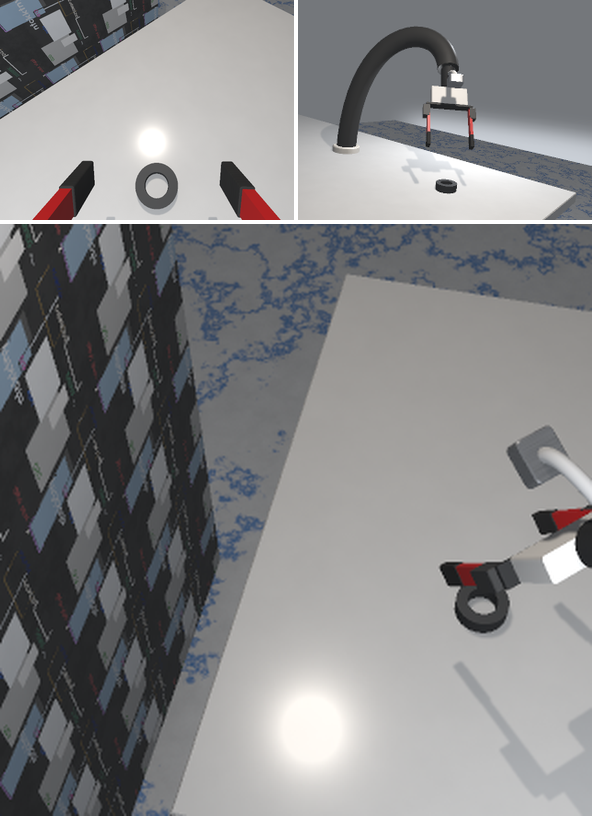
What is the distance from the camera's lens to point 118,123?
11.67 inches

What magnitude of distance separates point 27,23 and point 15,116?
11.75 inches

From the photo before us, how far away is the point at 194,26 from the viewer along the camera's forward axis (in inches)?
15.41

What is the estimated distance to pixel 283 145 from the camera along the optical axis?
26.3 centimetres

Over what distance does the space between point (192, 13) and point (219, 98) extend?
234 millimetres

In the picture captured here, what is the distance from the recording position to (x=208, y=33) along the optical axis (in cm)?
38.0

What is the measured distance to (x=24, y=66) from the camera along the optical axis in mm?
544

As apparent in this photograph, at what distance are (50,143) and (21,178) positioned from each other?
0.192ft

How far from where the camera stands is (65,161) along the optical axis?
27.4 centimetres

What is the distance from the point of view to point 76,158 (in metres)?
0.275

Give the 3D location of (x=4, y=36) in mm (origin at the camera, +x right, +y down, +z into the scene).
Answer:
(-350, -183, 462)

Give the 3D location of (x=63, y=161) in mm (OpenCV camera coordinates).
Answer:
(-123, 78, 274)

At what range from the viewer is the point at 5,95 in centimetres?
56.6

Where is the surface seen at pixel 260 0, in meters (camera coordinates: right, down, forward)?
(0.287, -0.274, 0.421)

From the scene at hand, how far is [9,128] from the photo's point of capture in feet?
0.996
